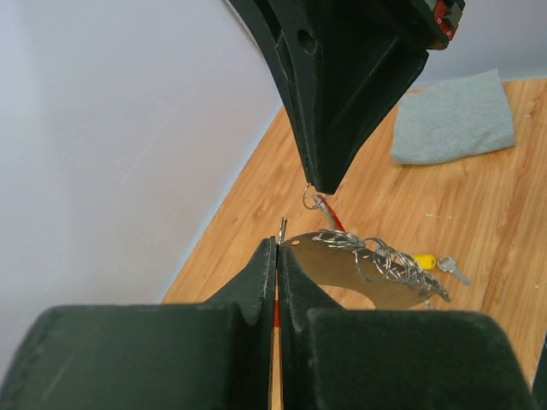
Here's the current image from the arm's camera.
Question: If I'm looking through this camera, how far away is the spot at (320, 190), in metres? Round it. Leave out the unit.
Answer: 0.17

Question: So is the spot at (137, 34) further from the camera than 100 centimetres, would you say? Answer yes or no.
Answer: no

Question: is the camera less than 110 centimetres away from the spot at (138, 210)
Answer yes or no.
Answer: yes

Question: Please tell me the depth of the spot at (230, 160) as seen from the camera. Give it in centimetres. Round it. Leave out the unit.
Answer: 90

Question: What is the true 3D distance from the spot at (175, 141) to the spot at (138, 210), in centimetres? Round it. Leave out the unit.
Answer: 18

